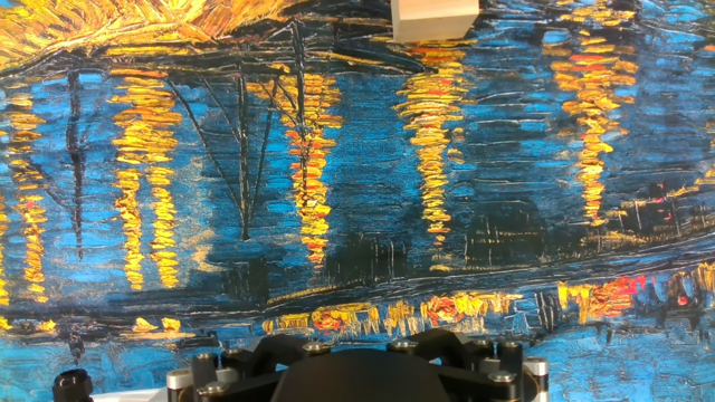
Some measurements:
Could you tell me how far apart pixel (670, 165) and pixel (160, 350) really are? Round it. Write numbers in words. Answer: Forty-eight centimetres.
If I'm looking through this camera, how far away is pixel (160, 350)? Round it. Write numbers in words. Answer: Forty-five centimetres.
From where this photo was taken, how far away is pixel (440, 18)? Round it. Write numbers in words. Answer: Thirty-nine centimetres.
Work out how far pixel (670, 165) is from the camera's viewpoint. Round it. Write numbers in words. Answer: Forty-five centimetres.
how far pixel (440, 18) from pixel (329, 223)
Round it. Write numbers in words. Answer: Nineteen centimetres.
